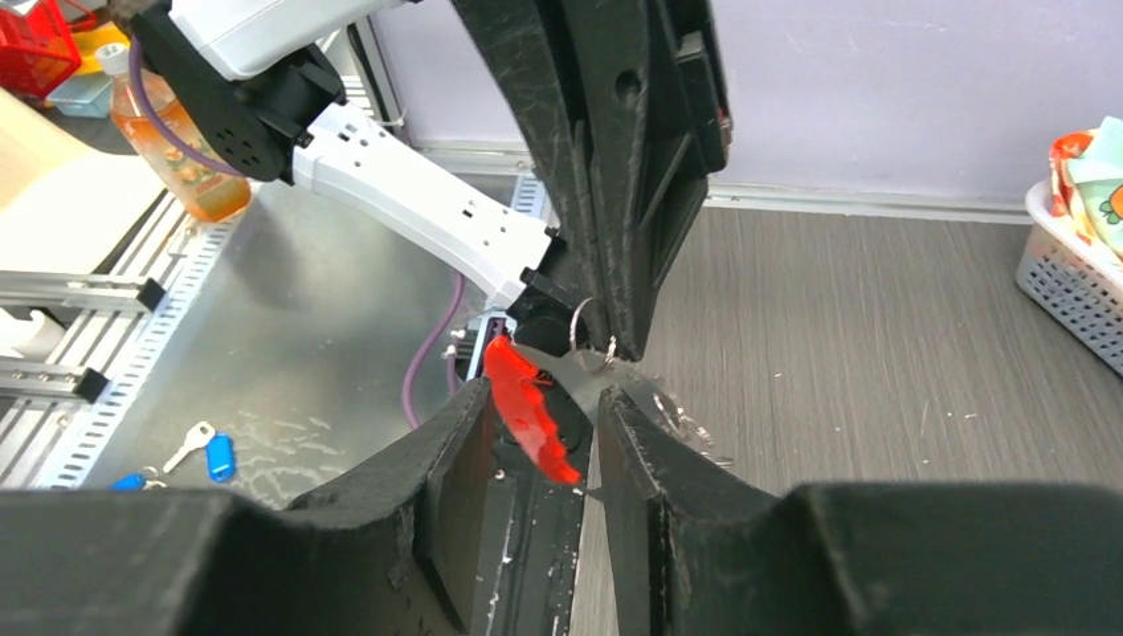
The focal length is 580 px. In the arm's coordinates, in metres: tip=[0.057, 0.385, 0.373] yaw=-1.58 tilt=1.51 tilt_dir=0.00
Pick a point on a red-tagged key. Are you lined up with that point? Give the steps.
Red-tagged key: pixel (505, 374)
Where the gripper would land if it went straight down: (569, 626)
Error right in the picture ~ -0.020 m
Error up in the picture ~ 0.048 m
Picture right, in the arm's axes = (cos(yaw), sin(yaw)) = (cos(-1.58), sin(-1.58)) = (-0.009, -1.000)
Picture up, in the arm's axes = (-sin(yaw), cos(yaw)) = (1.000, -0.009)
Move = error right * picture right + error up * picture up = -0.020 * (-0.009, -1.000) + 0.048 * (1.000, -0.009) = (0.048, 0.020) m
Target = tip + move = (0.057, 0.385) + (0.048, 0.020) = (0.105, 0.405) m
Distance to move = sqrt(0.048**2 + 0.020**2) = 0.052 m
Lined up (within 0.02 m)? 0.052 >= 0.02, so no
